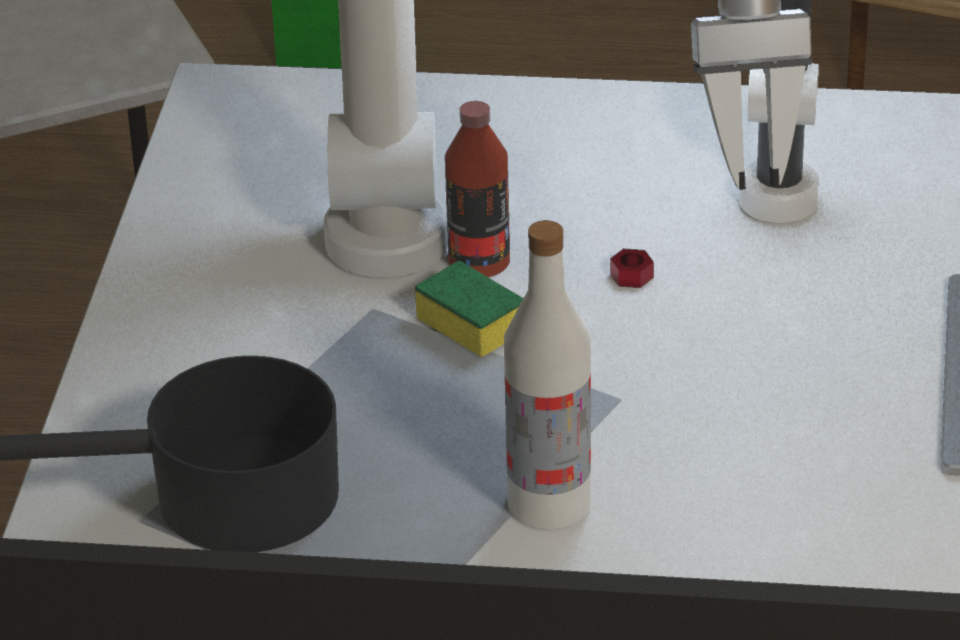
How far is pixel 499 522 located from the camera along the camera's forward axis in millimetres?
2667

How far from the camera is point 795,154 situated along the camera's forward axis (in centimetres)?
300.8

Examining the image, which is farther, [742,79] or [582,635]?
[742,79]

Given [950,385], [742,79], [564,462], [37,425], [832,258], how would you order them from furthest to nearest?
1. [742,79]
2. [37,425]
3. [832,258]
4. [950,385]
5. [564,462]

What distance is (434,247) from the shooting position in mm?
2979

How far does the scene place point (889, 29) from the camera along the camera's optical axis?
16.703ft

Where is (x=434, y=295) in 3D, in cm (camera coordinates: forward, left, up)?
(288.0, 4.4, 2.4)

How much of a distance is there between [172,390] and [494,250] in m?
0.417

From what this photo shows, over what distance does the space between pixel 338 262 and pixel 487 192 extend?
0.592ft

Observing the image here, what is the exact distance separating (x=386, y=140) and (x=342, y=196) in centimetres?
7.3

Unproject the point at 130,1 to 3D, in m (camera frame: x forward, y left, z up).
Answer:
(4.322, 0.511, 0.466)

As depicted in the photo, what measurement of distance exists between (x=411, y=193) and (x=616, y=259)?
0.216 meters

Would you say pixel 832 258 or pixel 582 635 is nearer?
pixel 582 635

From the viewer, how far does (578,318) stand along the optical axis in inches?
100.78

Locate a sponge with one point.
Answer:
(467, 307)

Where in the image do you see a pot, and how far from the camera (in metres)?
[227,435], 2.763 metres

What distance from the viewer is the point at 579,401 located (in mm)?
2586

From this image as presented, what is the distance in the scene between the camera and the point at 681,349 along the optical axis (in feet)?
9.418

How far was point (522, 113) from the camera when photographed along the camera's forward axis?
126.70 inches
